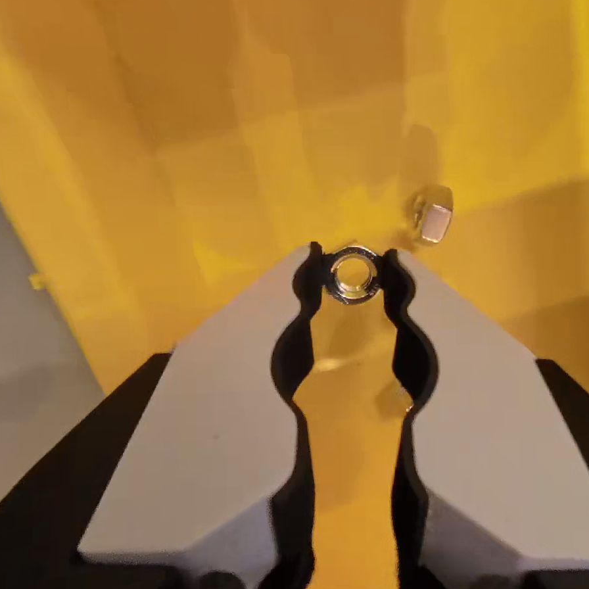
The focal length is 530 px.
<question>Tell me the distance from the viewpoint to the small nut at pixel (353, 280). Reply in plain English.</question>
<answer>The estimated depth of the small nut at pixel (353, 280) from the camera is 0.152 metres.</answer>
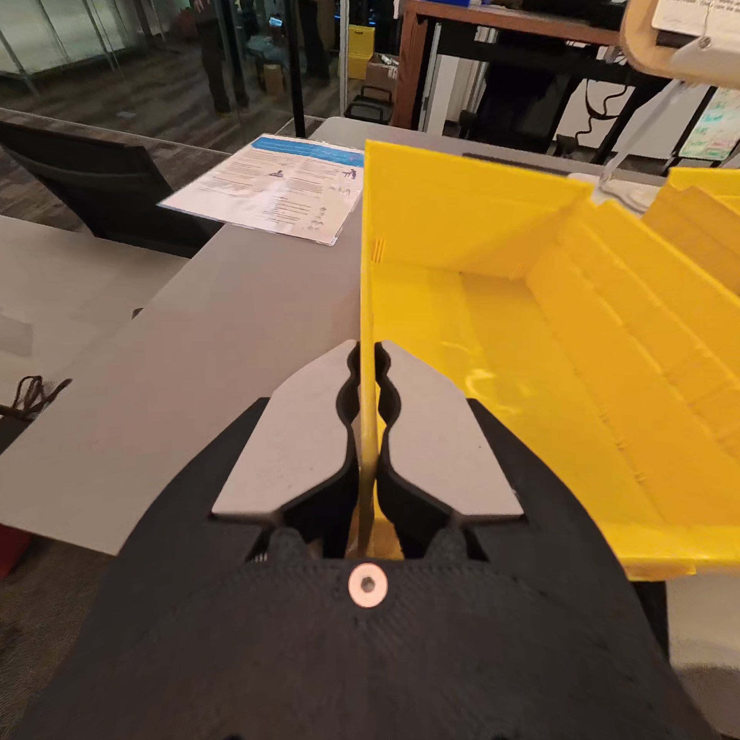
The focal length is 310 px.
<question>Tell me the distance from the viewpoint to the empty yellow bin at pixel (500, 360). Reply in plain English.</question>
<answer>The estimated depth of the empty yellow bin at pixel (500, 360) from the camera is 0.267 metres.</answer>
